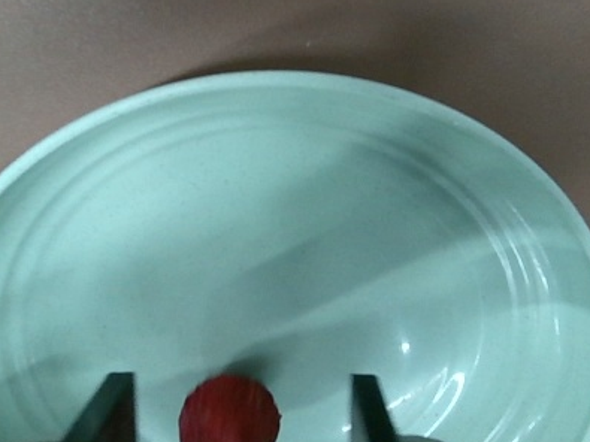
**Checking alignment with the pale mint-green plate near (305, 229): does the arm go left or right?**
That's right.

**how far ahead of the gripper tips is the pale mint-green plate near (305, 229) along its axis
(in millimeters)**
8 millimeters from the fingertips.

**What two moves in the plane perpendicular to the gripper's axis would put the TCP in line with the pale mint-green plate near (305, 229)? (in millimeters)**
You'd move 18 millimeters right and 48 millimeters up.

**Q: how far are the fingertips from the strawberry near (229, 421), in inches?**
About 0.4 inches straight-line.

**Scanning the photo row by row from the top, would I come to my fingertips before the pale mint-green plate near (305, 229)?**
No.

